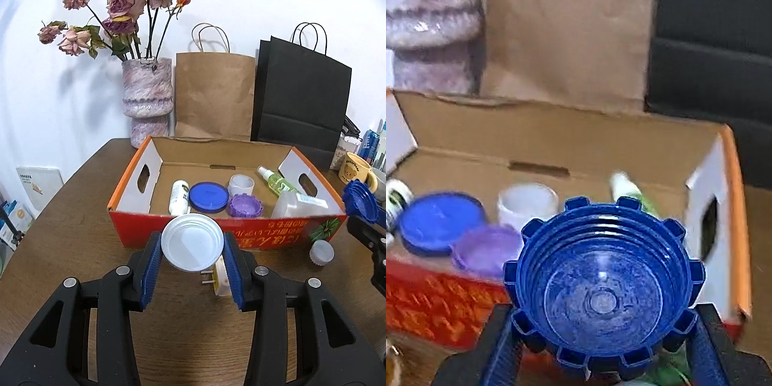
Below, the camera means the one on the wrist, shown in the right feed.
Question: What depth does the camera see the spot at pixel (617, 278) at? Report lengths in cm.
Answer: Looks like 12.2 centimeters.

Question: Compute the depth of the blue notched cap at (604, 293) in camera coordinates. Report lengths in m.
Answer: 0.119 meters from the camera.

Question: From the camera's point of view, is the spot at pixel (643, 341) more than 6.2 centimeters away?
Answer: Yes.

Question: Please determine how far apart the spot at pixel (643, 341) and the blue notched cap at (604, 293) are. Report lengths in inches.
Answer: Estimated: 0.7 inches.

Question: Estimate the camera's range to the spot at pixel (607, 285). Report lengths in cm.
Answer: Estimated at 12.0 centimeters.

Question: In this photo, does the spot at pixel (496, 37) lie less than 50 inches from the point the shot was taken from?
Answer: Yes.

